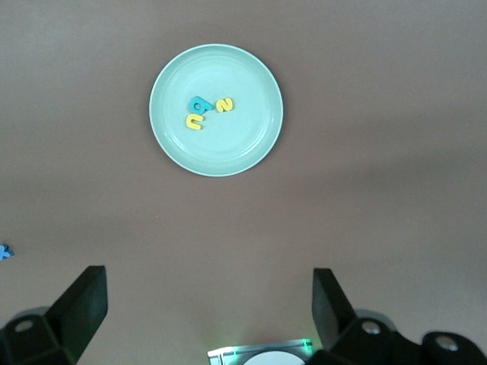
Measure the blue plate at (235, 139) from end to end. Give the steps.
Actual size: about 19.8 cm
Opposite edges: (149, 110), (282, 110)
Apparent size = 282 - 149 = 133 px
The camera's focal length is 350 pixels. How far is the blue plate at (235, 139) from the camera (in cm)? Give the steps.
Depth = focal length * actual size / apparent size = 350 * 19.8 / 133 = 52.1 cm
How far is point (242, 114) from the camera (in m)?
0.543
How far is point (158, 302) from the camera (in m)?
0.635
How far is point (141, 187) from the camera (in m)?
0.579
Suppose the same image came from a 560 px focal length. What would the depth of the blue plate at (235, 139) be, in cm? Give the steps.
Depth = focal length * actual size / apparent size = 560 * 19.8 / 133 = 83.4 cm
